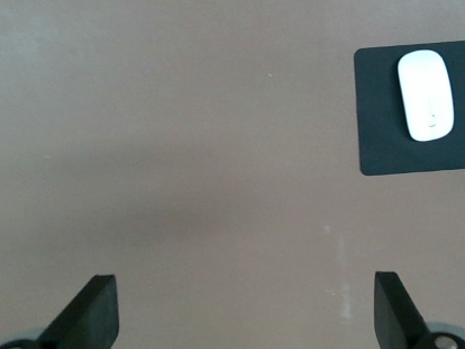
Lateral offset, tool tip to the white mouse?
8 in right

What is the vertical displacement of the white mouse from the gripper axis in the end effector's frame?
2 in up

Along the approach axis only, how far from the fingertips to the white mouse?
15 in

